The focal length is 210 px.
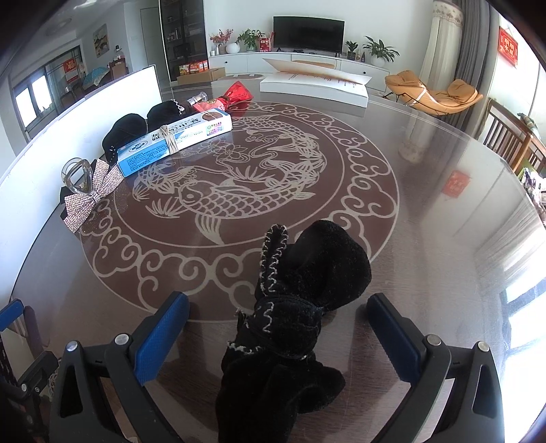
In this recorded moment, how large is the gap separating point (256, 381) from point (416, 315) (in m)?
0.108

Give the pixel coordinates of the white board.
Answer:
(44, 163)

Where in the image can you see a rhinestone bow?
[90,196]

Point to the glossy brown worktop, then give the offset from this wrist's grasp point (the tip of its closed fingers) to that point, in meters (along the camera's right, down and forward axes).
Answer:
[426, 191], offset (0.158, -0.083, 0.049)

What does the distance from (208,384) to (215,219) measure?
114mm

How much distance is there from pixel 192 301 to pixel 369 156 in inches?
8.71

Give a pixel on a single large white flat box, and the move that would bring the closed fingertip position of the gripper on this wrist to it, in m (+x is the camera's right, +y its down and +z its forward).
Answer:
(313, 83), offset (0.068, -0.316, 0.185)

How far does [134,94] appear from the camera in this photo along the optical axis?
0.246 m

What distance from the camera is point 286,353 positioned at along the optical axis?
70mm

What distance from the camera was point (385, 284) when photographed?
12.2 centimetres

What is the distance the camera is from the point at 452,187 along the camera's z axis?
0.187m

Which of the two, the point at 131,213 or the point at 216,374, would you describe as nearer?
the point at 216,374

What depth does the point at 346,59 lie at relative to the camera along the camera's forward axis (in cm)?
177.4

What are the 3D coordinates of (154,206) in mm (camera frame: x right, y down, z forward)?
(-108, -25, 163)

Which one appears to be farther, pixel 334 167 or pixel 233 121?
pixel 233 121

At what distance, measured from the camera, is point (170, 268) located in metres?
0.129

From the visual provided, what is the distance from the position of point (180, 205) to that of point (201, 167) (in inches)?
2.08

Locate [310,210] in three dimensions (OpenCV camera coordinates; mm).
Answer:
(26, -19, 159)

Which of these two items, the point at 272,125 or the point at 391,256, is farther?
the point at 272,125

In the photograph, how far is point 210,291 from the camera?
4.76 inches

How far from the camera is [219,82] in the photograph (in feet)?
1.400
